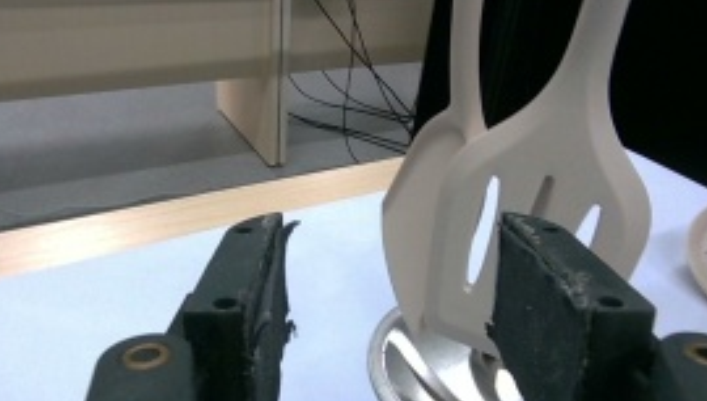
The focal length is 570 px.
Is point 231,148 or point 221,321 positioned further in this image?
point 231,148

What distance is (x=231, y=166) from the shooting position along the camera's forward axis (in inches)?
70.24

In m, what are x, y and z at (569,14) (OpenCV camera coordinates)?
(0.515, -0.443, 1.371)

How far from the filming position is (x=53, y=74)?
135.6 centimetres

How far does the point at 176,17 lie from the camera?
4.710ft

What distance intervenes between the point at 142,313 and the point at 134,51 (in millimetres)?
1237

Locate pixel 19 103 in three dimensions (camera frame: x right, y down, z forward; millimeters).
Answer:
(-1201, -349, 2017)

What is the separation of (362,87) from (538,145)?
1.960 m

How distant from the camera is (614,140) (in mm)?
202

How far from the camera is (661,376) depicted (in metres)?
0.068

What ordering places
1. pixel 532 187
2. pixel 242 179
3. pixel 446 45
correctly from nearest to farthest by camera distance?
pixel 532 187, pixel 446 45, pixel 242 179

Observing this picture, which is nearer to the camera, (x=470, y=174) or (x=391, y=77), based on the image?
(x=470, y=174)

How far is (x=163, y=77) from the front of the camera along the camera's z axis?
1.496 metres

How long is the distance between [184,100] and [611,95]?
4.983ft

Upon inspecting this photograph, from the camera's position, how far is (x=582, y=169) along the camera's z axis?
20.5 centimetres

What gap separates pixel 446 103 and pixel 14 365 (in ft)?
4.628

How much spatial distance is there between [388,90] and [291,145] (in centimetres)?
40.3

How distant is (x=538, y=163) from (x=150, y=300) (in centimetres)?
26.0

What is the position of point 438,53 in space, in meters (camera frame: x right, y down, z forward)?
(0.224, -0.386, 1.512)

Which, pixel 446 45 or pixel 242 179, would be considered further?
pixel 242 179

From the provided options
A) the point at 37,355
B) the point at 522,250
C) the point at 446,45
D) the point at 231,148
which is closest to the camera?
the point at 522,250

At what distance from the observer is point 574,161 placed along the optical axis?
0.677 ft

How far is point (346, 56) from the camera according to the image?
173.5cm
